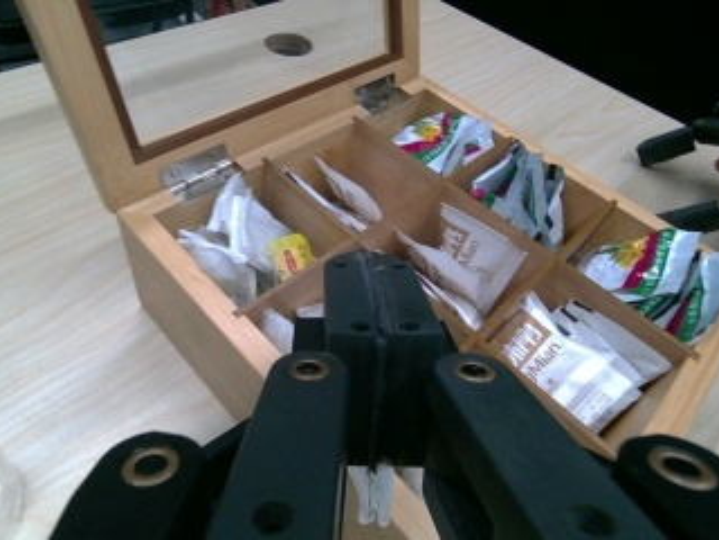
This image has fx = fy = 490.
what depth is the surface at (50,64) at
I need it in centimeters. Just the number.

18.3

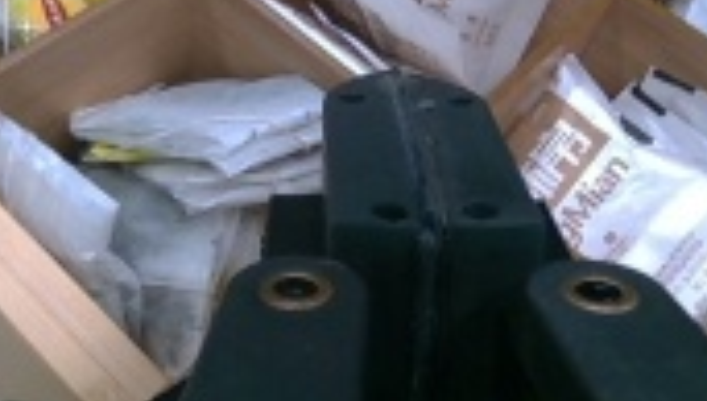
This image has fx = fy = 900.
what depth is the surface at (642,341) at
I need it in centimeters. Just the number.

7.1

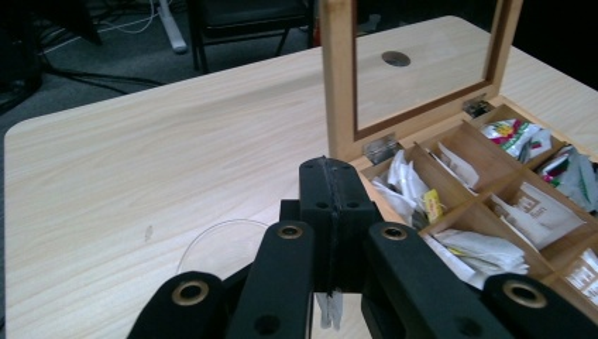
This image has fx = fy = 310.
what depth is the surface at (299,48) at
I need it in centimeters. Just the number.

164.7

